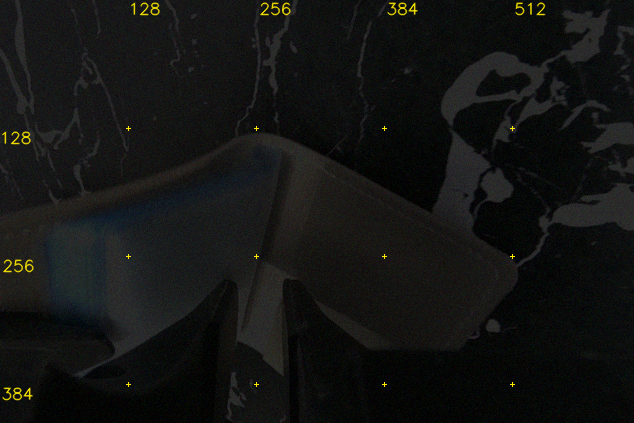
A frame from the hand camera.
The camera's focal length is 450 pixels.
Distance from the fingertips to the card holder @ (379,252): 4.2 cm.
